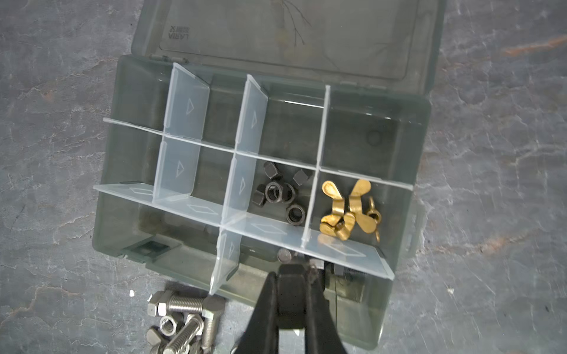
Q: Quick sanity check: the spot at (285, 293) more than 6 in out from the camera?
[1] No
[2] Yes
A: [1] No
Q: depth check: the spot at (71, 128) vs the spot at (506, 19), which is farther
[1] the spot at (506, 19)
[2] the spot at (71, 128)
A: [2] the spot at (71, 128)
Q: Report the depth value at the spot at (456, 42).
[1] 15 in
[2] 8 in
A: [2] 8 in
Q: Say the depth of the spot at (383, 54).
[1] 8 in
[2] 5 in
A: [1] 8 in
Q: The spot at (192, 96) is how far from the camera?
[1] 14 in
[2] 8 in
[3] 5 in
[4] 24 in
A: [2] 8 in
